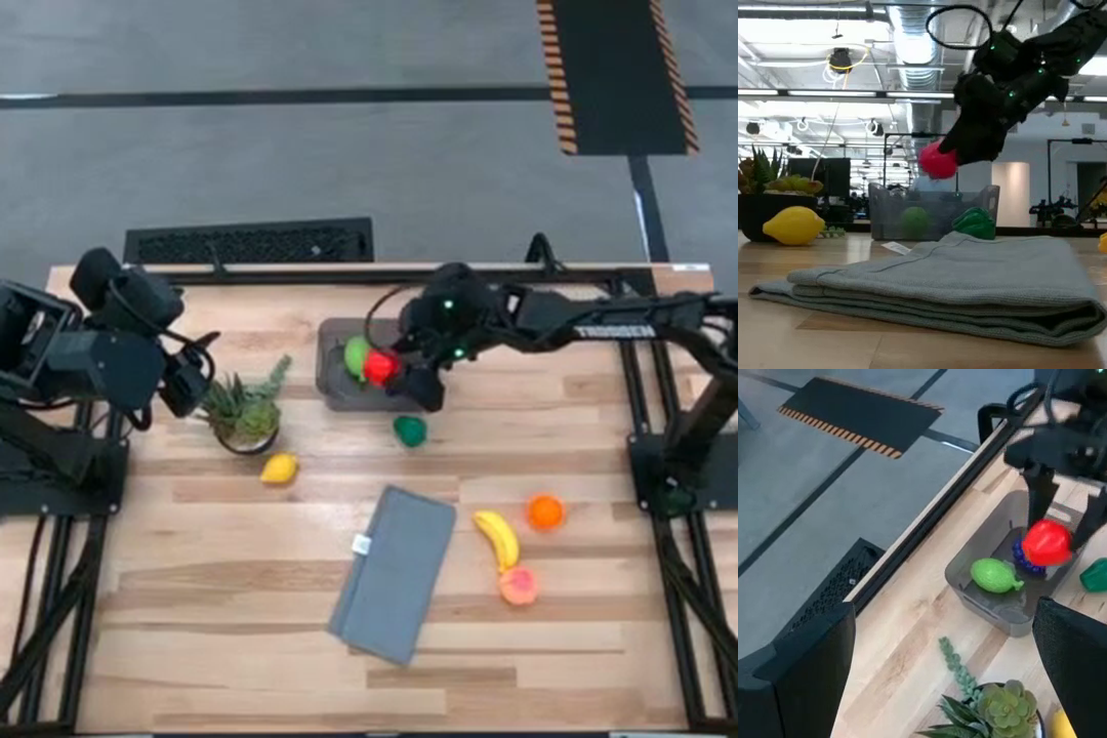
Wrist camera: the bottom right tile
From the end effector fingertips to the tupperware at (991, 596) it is 17.1in.
